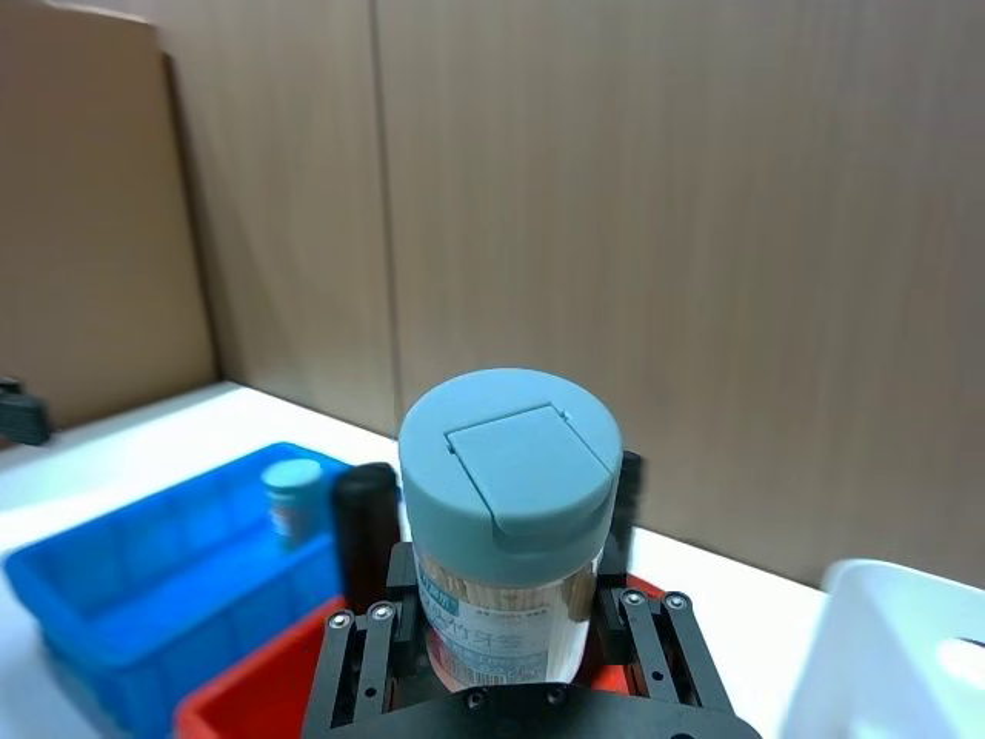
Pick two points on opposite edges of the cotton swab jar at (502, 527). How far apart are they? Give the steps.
Actual span: about 4.2 cm
Endpoints: (411, 534), (610, 519)
Apparent span = sqrt((610 - 411)^2 + (534 - 519)^2) = 200 px
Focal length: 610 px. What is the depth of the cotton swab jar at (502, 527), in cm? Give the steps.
Depth = focal length * actual span / apparent span = 610 * 4.2 / 200 = 12.8 cm
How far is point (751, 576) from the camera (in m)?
0.514
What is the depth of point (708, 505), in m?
0.537
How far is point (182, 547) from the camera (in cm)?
52.6
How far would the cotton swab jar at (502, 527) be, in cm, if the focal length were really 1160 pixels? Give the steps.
Depth = focal length * actual span / apparent span = 1160 * 4.2 / 200 = 24.4 cm
